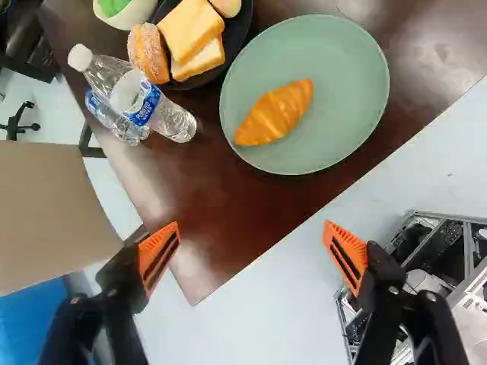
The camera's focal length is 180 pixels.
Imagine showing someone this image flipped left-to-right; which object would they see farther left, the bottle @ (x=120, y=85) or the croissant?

The croissant

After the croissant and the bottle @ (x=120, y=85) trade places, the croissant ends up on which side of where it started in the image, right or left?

Left

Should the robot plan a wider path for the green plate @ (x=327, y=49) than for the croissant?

Yes

